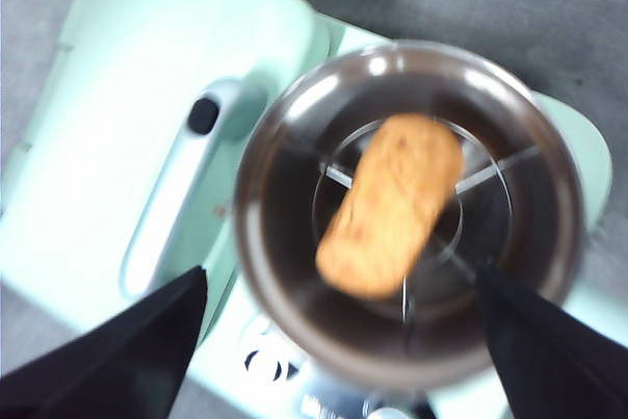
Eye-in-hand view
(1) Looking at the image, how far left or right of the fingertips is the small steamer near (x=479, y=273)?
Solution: 34 millimetres to the right
